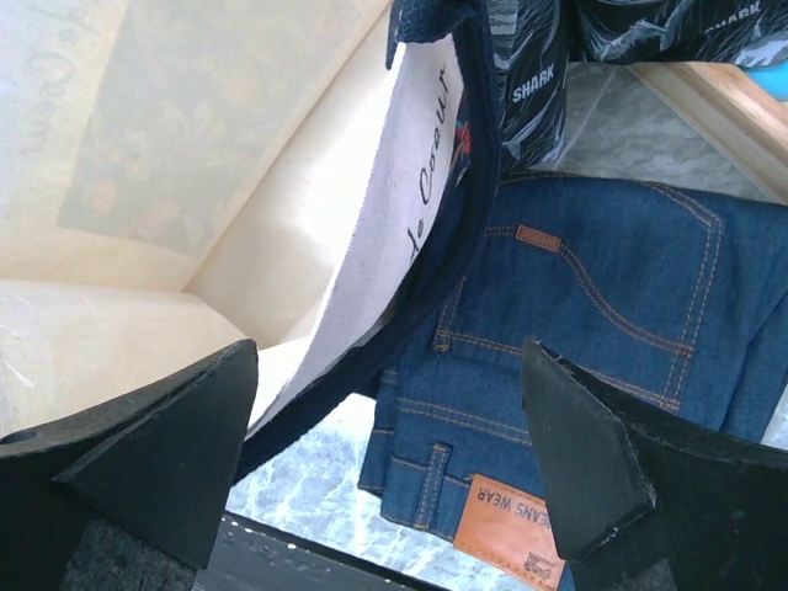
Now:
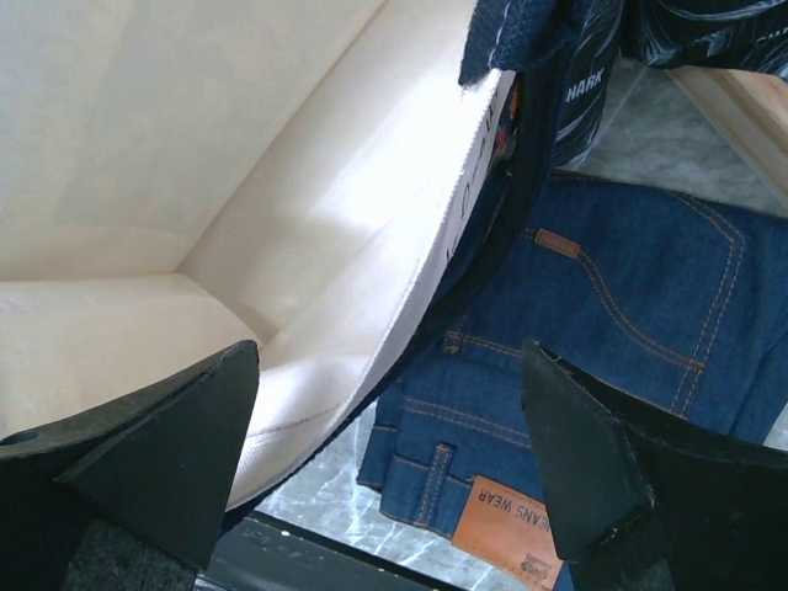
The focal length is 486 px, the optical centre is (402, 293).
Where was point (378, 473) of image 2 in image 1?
[378, 476]
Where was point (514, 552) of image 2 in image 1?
[516, 551]
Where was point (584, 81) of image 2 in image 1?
[536, 78]
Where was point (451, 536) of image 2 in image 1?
[452, 538]
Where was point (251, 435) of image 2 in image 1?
moved
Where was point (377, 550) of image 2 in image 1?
[383, 560]
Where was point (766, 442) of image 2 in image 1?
[768, 432]
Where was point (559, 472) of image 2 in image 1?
on the gripper
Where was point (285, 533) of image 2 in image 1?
[291, 546]
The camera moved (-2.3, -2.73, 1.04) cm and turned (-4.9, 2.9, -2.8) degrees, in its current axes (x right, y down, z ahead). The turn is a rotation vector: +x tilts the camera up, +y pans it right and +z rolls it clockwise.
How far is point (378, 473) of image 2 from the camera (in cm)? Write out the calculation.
Same point in image 1: (378, 476)
Lens distortion: small
With the camera's turn undone = (378, 476) rotated by (4.9, -2.9, 2.8) degrees = (347, 429)
Parallax in y = 429 − 473 = -44 px
Pixels from centre = 429 − 293 = 136 px
Depth = (focal length × move down − pixels from centre × move ahead) / parallax = (486 × (-2.73) − 136 × 1.04) / (-44) = (-1326.78 − 141.44) / (-44) = -1468.22 / (-44) = 33.4 cm
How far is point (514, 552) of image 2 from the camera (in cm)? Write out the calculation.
Same point in image 1: (516, 551)
Lens distortion: small
With the camera's turn undone = (516, 551) rotated by (4.9, -2.9, 2.8) degrees = (475, 502)
Parallax in y = 502 − 552 = -50 px
Pixels from centre = 502 − 293 = 209 px
Depth = (focal length × move down − pixels from centre × move ahead) / parallax = (486 × (-2.73) − 209 × 1.04) / (-50) = (-1326.78 − 217.36) / (-50) = -1544.14 / (-50) = 30.9 cm
